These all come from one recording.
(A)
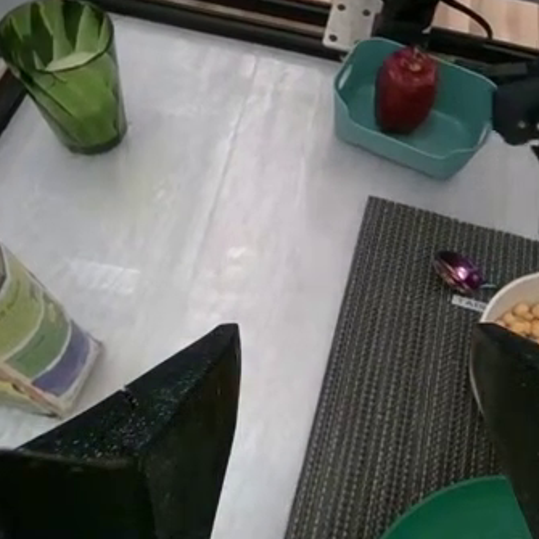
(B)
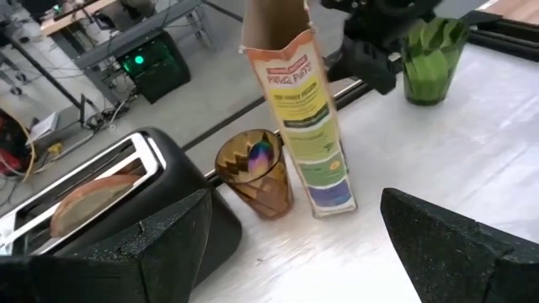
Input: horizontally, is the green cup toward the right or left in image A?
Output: left
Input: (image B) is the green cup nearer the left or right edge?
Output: right
